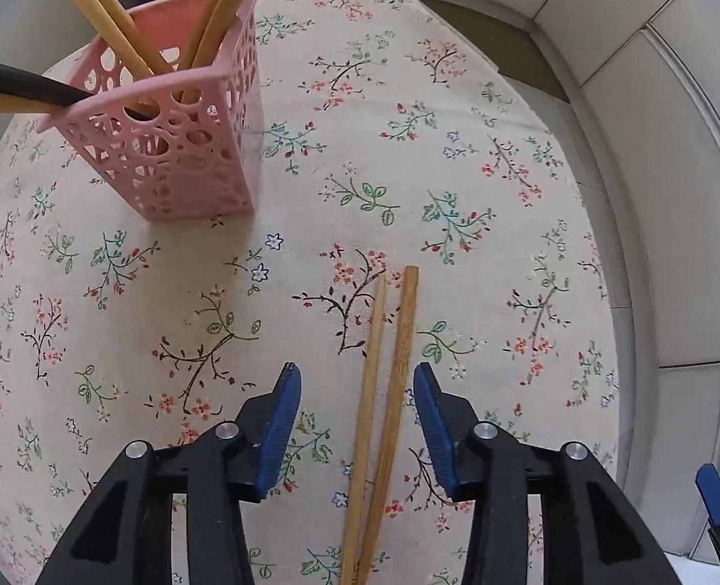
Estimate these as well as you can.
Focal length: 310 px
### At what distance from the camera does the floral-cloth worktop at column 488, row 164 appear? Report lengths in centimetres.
19.6 cm

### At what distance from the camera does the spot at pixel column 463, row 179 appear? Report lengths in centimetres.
18.9 cm

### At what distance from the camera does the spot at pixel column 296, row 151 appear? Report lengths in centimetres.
17.2 cm

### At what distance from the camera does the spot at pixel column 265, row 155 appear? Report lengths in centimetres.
16.9 cm

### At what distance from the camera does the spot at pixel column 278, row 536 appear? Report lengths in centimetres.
12.7 cm

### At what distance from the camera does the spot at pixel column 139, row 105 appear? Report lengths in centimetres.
7.0 cm

